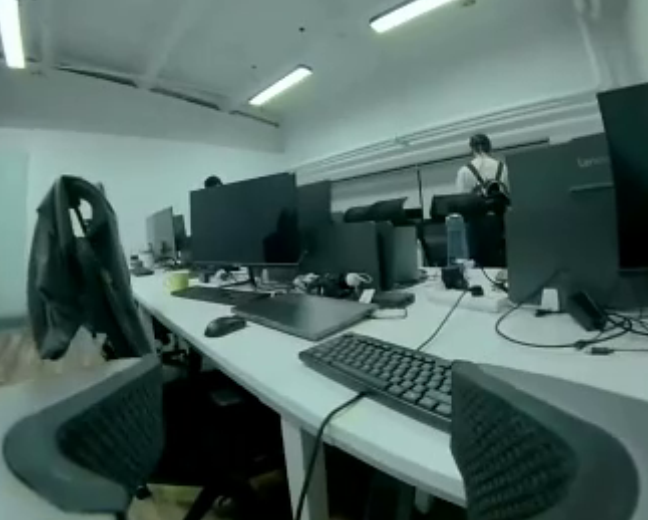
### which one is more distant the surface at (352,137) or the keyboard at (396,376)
the surface at (352,137)

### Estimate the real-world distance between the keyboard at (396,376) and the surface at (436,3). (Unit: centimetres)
288 centimeters

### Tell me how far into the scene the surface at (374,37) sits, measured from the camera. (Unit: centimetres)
326 centimeters

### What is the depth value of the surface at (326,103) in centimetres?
437 centimeters

